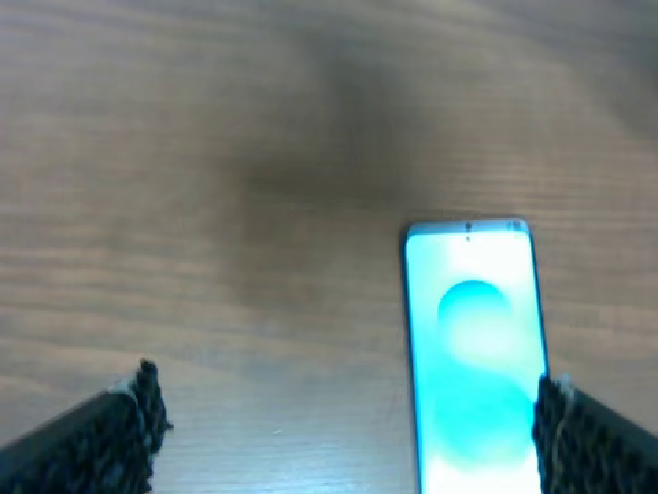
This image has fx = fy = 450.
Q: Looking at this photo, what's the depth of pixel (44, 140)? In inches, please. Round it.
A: 9 in
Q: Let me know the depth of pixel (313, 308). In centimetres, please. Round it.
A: 22 cm
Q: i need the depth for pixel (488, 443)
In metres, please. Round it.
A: 0.21 m
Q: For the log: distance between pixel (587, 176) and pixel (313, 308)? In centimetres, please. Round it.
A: 17 cm
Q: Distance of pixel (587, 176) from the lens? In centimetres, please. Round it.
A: 24 cm
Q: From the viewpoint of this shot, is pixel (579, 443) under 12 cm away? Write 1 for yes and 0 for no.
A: 1
